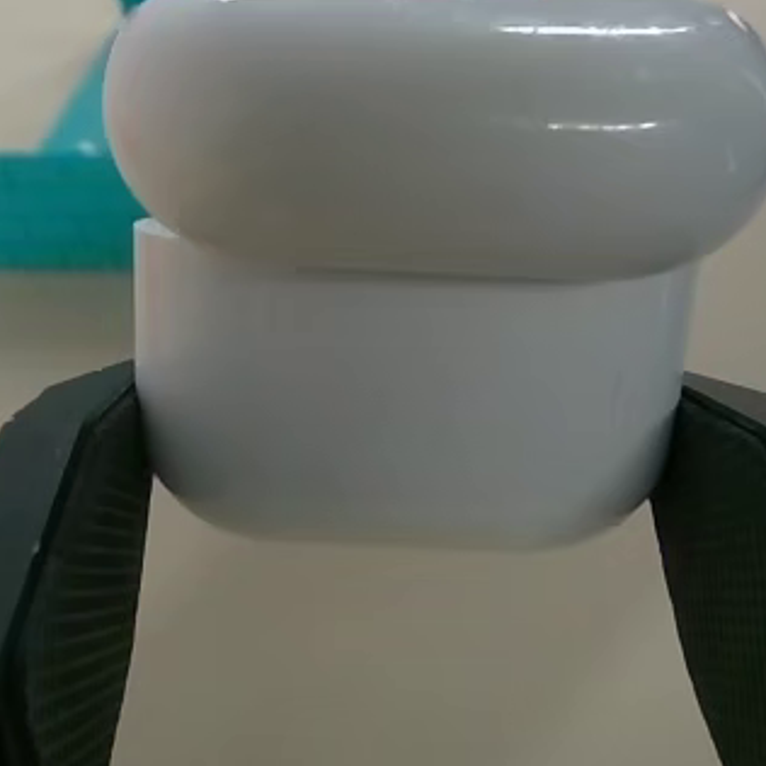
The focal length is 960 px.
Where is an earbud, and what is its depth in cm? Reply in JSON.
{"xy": [439, 204], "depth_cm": 7.3}
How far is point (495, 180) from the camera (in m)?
0.072
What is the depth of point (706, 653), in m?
0.082
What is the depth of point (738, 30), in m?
0.075
